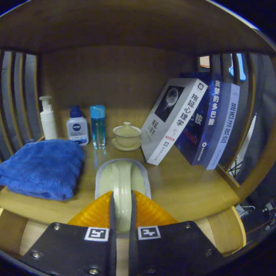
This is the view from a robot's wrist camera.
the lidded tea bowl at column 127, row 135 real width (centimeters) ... 7.2
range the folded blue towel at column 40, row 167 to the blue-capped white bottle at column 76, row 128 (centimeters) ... 19.4
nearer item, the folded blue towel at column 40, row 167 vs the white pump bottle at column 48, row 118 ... folded blue towel
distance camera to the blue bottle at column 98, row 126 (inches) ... 14.3
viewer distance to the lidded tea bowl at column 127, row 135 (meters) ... 0.353
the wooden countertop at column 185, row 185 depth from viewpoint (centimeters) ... 25.6
